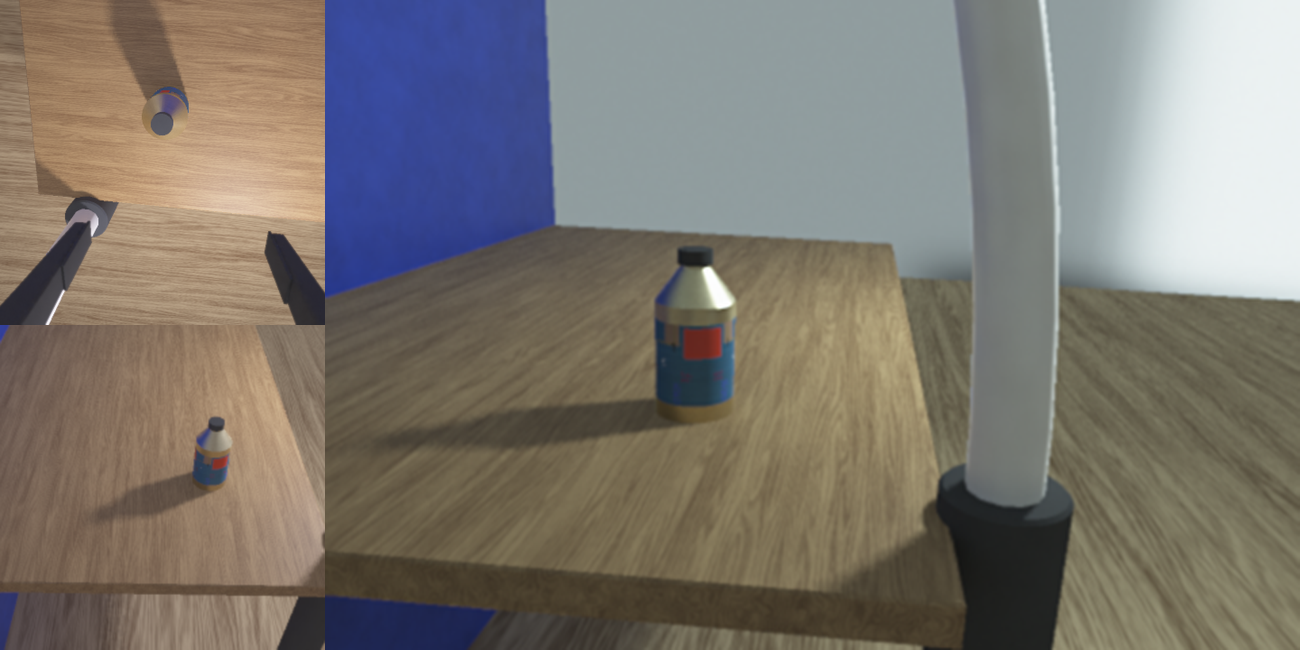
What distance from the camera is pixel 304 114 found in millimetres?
506

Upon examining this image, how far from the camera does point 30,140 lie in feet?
4.592

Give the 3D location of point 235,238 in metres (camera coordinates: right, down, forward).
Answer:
(0.382, 0.394, 1.487)

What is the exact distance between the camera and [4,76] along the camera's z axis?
1.302m

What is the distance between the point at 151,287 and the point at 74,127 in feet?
4.419

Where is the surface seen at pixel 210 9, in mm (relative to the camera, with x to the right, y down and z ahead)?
(78, -245, 463)

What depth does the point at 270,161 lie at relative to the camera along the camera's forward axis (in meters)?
0.544

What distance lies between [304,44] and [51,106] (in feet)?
1.485

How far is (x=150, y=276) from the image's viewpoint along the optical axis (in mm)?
1629

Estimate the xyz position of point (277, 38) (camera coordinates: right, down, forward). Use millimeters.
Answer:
(189, -203, 468)

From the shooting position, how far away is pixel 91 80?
52.4 cm

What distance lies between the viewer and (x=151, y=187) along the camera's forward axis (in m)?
0.589

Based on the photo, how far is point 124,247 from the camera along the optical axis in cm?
157.2

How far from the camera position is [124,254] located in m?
1.589
